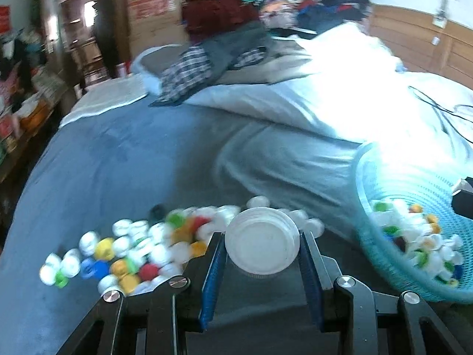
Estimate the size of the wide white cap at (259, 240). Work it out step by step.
Actual size ≈ 3.8 cm
Edge pixels: (225, 240), (300, 240)
Apparent size = 300 - 225 = 75 px
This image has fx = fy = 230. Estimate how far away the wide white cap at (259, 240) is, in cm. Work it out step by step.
Depth = focal length · actual size / apparent size = 230 · 3.8 / 75 = 11.7 cm
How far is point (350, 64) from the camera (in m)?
0.879
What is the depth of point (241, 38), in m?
0.892
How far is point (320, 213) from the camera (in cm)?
39.2
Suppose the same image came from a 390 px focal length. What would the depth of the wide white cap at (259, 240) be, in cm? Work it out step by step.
Depth = focal length · actual size / apparent size = 390 · 3.8 / 75 = 19.8 cm
